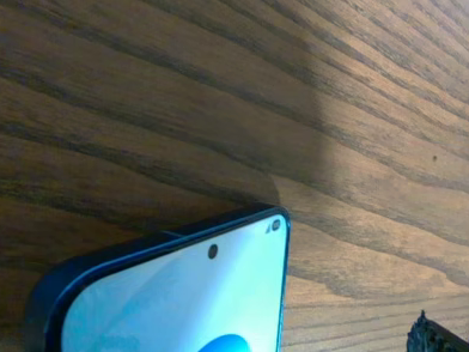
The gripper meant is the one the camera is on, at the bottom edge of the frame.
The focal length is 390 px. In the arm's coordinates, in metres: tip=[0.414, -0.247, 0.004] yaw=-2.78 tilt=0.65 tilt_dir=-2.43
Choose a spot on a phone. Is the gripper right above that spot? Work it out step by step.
Phone: pixel (152, 323)
Where the gripper would land: (242, 331)
Error right in the picture ≈ -0.026 m
Error up in the picture ≈ 0.014 m
Picture right, in the arm's axes = (cos(yaw), sin(yaw)) = (cos(-2.78), sin(-2.78)) = (-0.935, -0.354)
Picture up, in the arm's axes = (-sin(yaw), cos(yaw)) = (0.354, -0.935)
Move = error right * picture right + error up * picture up = -0.026 * (-0.935, -0.354) + 0.014 * (0.354, -0.935) = (0.029, -0.004) m
New position = tip + move = (0.414, -0.247) + (0.029, -0.004) = (0.443, -0.251) m
Distance to move = sqrt(0.029^2 + (-0.004)^2) = 0.029 m
Lined up (within 0.02 m)? 0.029 >= 0.02, so no
